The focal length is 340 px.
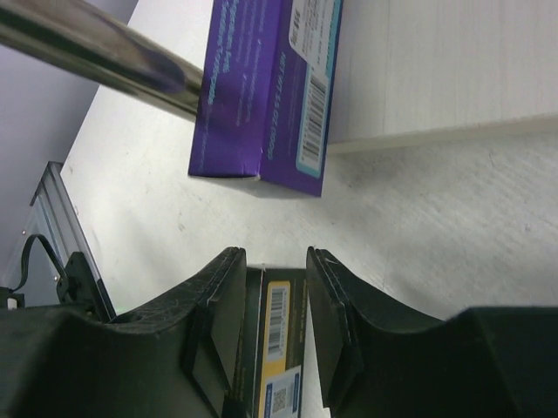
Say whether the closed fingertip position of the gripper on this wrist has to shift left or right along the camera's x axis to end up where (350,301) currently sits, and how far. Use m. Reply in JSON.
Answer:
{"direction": "right", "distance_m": 0.021}

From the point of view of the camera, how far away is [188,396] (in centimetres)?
6.7

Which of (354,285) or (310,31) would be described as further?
(310,31)

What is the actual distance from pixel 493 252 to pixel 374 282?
0.064m

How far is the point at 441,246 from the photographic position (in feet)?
0.600

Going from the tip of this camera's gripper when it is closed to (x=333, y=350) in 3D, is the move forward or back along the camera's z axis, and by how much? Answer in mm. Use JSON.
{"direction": "back", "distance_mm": 57}

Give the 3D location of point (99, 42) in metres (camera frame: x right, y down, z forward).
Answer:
(-0.063, -0.059, 0.120)

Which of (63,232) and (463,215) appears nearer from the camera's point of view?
(463,215)

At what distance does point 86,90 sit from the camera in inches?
19.77

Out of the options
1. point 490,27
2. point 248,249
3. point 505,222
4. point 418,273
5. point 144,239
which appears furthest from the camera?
point 144,239

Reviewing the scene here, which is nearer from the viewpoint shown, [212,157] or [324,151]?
[212,157]

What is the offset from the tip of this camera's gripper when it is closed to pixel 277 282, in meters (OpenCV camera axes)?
(0.003, 0.026, 0.054)

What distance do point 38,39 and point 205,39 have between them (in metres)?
0.254

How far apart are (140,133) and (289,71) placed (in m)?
0.301

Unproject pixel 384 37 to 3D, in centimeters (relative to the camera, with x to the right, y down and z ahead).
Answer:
(4.7, -7.5, 14.9)

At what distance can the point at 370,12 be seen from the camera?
15.5 cm

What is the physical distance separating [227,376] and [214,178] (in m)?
0.070

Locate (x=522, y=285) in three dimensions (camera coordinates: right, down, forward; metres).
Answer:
(0.115, 0.036, 0.159)

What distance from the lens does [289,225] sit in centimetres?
24.5

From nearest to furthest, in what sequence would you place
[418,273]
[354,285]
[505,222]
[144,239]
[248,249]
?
[354,285] < [505,222] < [418,273] < [248,249] < [144,239]

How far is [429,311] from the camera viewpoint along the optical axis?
0.182 meters

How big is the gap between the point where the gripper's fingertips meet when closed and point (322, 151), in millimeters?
50

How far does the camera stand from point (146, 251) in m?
0.348

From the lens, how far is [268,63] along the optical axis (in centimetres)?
12.4

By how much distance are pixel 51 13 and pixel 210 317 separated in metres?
0.108

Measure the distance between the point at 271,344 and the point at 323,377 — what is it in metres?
0.093

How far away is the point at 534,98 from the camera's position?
0.112 meters
